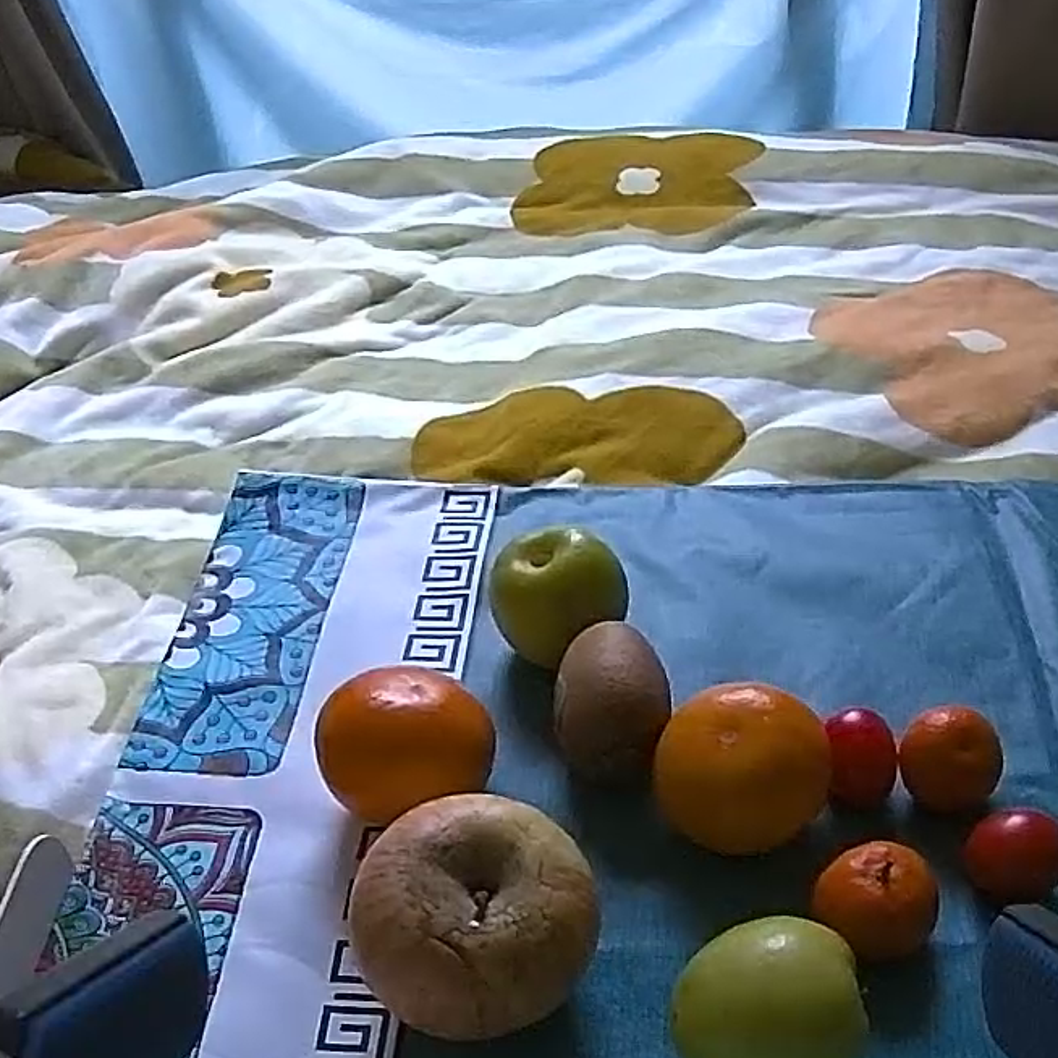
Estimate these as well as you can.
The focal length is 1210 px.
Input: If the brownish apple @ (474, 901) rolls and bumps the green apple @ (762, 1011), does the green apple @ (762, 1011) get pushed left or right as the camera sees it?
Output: right
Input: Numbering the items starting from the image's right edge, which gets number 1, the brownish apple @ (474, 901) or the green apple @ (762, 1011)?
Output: the green apple
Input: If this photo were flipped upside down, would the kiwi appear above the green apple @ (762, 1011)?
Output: no
